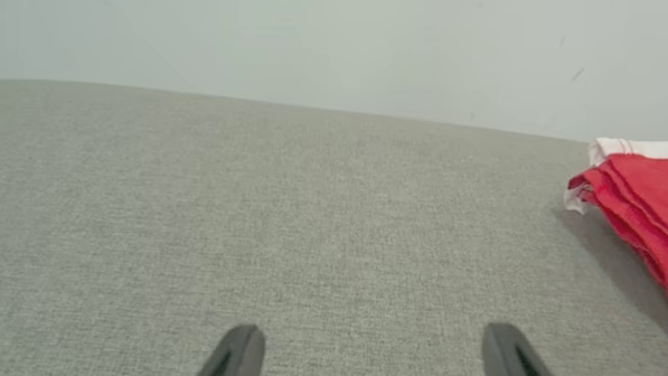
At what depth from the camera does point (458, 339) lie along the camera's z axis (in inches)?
8.36

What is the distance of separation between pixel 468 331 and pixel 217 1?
1.828 ft

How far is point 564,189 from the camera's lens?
333 mm

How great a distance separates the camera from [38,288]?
0.725ft

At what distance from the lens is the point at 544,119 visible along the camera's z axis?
2.339 feet

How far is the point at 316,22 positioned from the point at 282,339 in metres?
0.525

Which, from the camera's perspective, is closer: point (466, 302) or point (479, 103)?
point (466, 302)

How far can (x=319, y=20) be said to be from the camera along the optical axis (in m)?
0.667

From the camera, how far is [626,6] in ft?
2.120

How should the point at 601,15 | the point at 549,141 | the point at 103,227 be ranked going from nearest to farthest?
1. the point at 103,227
2. the point at 549,141
3. the point at 601,15

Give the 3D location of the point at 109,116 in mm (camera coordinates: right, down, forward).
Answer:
(-152, -46, 380)

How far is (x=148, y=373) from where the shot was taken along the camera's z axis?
18.9 centimetres

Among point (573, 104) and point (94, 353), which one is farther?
point (573, 104)

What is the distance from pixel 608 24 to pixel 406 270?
550 millimetres

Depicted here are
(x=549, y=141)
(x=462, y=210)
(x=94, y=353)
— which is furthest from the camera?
(x=549, y=141)

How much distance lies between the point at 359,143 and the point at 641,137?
519 mm

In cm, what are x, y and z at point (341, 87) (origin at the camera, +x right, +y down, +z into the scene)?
(0.7, -12.2, 70.2)

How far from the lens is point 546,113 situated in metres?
0.710

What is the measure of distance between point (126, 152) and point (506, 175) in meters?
0.230

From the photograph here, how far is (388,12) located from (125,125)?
387 mm

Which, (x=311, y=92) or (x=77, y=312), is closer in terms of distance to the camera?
(x=77, y=312)

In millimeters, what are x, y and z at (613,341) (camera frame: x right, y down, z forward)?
(116, 64, 219)

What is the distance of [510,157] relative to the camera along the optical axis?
0.378m
